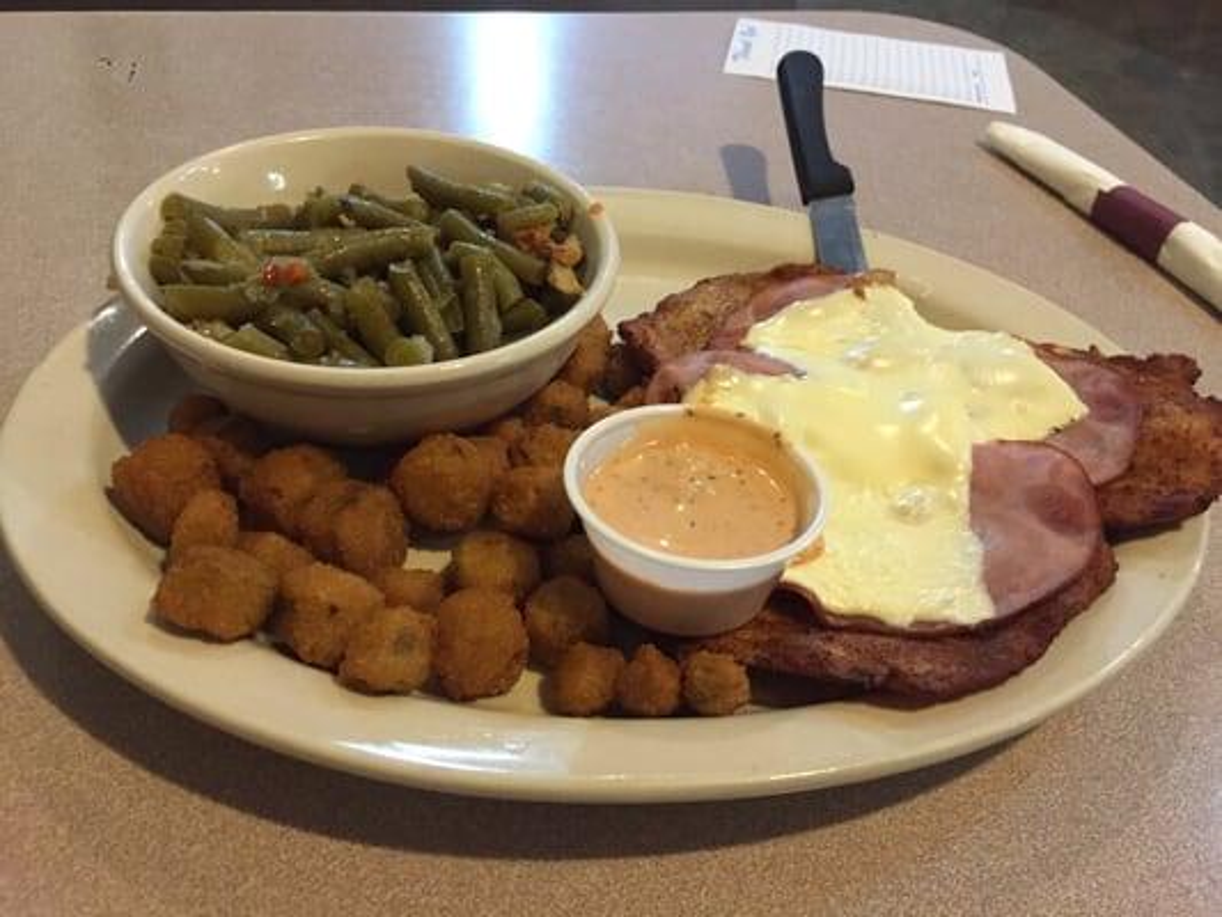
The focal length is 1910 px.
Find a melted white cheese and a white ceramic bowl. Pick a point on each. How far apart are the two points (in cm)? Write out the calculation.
Melted white cheese: pixel (893, 443), depth ≈ 46.2 cm
White ceramic bowl: pixel (333, 386), depth ≈ 44.4 cm
Offset in the image plane ≈ 13.4 cm
Depth offset = 46.2 - 44.4 = 1.8 cm
Distance = √(offset in the image plane² + depth offset²) = √(13.4² + 1.8²) = 13.5 cm
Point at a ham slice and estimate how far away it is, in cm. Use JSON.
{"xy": [1016, 533], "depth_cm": 45.0}
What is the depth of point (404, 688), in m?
0.410
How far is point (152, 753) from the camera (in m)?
0.418
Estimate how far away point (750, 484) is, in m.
0.442
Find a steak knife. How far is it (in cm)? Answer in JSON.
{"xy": [819, 166], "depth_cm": 60.3}
